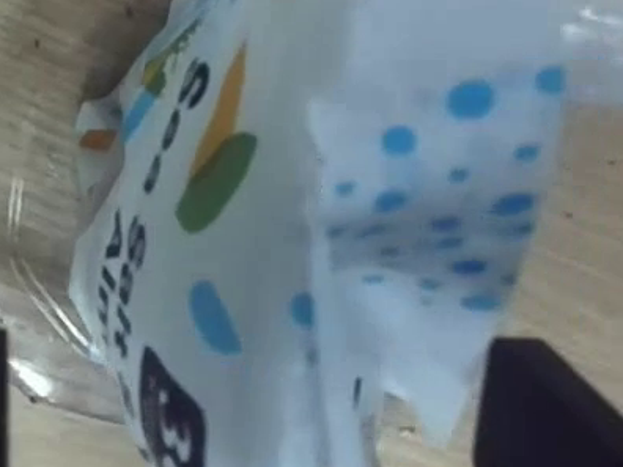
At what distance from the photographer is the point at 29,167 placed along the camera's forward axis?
0.28 m

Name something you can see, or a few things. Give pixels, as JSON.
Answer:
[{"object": "package", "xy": [233, 217]}]

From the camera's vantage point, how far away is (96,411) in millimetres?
309

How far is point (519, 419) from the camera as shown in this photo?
16.4 centimetres

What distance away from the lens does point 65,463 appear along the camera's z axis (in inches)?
12.31

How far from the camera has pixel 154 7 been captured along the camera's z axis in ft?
0.91
